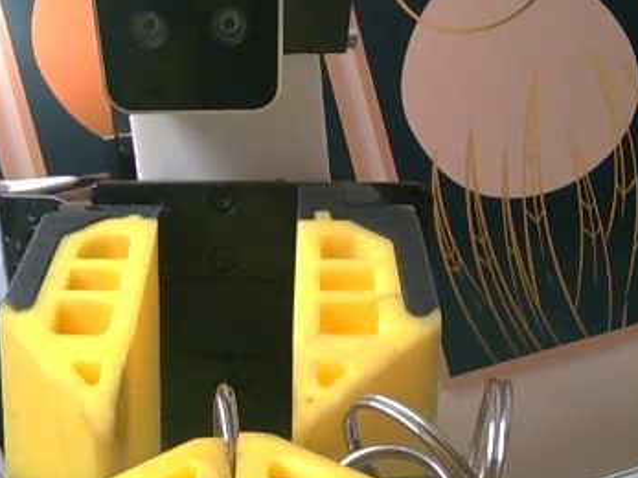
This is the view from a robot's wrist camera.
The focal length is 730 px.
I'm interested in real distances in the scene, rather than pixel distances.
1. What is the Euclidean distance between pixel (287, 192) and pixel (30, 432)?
Around 3.3 inches, point to point.
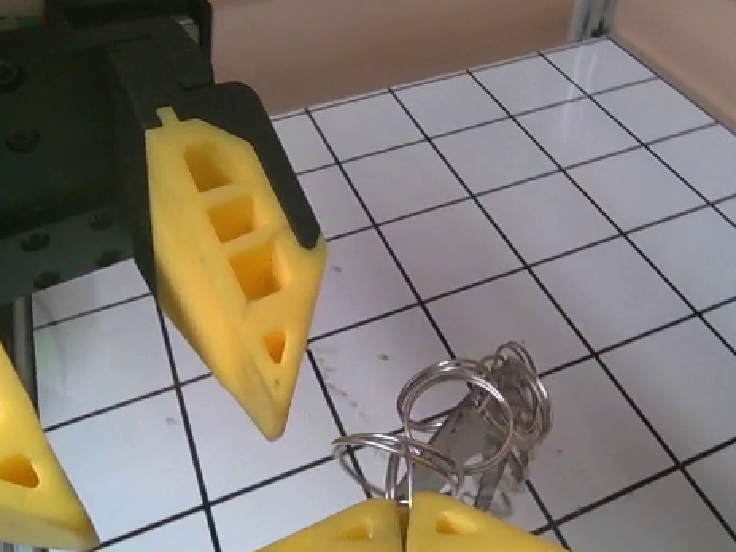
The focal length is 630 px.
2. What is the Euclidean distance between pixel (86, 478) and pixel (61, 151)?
Around 13.6 inches, point to point.
